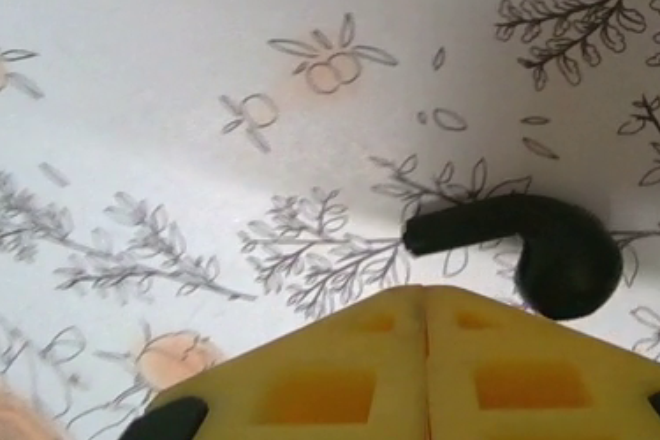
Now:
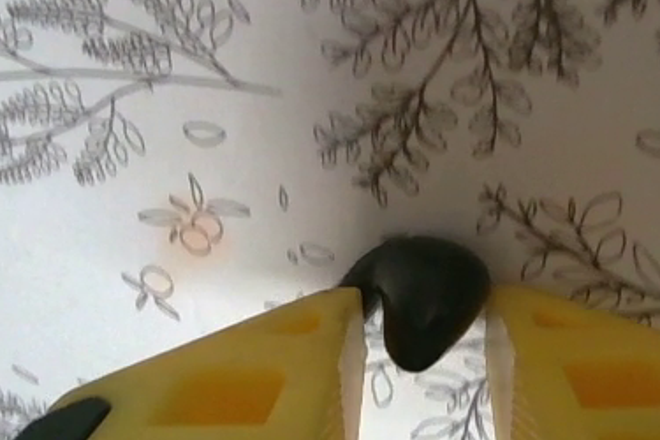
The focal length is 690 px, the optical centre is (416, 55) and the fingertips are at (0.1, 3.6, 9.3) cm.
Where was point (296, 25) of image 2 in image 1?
out of view
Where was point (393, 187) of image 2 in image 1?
[556, 74]
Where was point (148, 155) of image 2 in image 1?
out of view
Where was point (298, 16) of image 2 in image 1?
out of view
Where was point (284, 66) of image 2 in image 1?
out of view
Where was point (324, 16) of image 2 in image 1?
out of view
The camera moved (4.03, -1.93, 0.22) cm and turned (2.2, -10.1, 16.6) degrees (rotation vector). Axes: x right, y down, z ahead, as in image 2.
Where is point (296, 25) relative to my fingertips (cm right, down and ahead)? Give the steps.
Match in image 1: out of view, so can't triangulate
Estimated depth ≈ 8.8 cm
Right of the camera = (x − centre x) × depth ÷ focal length = (296 − 416) × 8.8 ÷ 690 = -1.5 cm
Down from the camera = (y − centre y) × depth ÷ focal length = (25 − 55) × 8.8 ÷ 690 = -0.4 cm
From the fingertips = (right, down, depth) − fingertips = (-1.5, -0.4, 8.8) − (0.1, 3.6, 9.3) = (-1.6, -4.0, -0.5) cm
Would closing now pinch that exact spot? no
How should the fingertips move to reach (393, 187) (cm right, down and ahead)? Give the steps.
Match in image 1: (556, 74)
Lens distortion: small
Corrected for the turn = (556, 74) rotated by (-2.2, 10.1, -16.6) degrees = (691, 41)
Parallax in x = 691 − 393 = 298 px
Pixels from centre = 691 − 416 = 275 px
Depth = (focal length × move right − pixels from centre × move ahead) ÷ parallax = (690 × 4.03 − 275 × 0.22) ÷ 298 = (2780.7 − 60.5) ÷ 298 = 2720.2 ÷ 298 = 9.1 cm
Right of the camera = (x − centre x) × depth ÷ focal length = (393 − 416) × 9.1 ÷ 690 = -0.3 cm
Down from the camera = (y − centre y) × depth ÷ focal length = (187 − 55) × 9.1 ÷ 690 = 1.7 cm
From the fingertips = (right, down, depth) − fingertips = (-0.3, 1.7, 9.1) − (0.1, 3.6, 9.3) = (-0.4, -1.9, -0.2) cm
Would closing now pinch that exact spot? maybe
